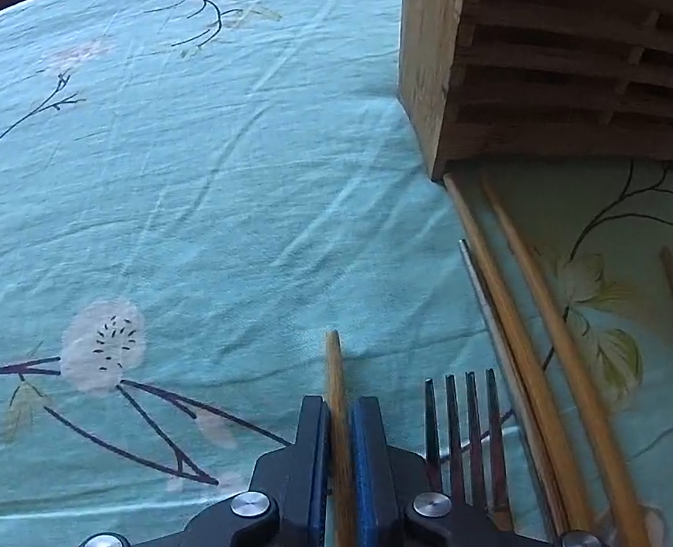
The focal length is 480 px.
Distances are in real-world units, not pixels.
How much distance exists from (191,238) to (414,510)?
0.385 feet

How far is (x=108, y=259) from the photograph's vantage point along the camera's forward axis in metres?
0.155

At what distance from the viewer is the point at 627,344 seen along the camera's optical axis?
140mm

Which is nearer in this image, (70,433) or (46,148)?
(70,433)

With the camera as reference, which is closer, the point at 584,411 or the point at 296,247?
the point at 584,411

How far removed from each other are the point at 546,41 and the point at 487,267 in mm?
78

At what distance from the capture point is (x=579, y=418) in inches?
5.00

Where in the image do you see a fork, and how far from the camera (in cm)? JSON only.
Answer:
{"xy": [473, 433], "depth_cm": 12.5}

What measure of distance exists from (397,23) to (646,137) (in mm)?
146

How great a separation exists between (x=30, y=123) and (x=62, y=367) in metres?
0.143

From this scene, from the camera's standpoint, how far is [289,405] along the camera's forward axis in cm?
12.9

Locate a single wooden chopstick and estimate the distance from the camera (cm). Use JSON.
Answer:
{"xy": [334, 367], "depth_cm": 13.2}

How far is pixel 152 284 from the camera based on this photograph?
0.490ft

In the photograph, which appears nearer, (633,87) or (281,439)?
(281,439)

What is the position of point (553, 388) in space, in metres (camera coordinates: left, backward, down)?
(-0.066, -0.133, 0.034)

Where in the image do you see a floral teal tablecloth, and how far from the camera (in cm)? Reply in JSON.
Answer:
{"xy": [147, 196], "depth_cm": 17.1}

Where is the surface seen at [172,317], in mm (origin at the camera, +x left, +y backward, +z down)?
(51, -143, 13)

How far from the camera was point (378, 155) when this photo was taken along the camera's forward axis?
0.602 feet

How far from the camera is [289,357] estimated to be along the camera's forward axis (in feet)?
0.448

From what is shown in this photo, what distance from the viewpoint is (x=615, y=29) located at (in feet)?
0.417
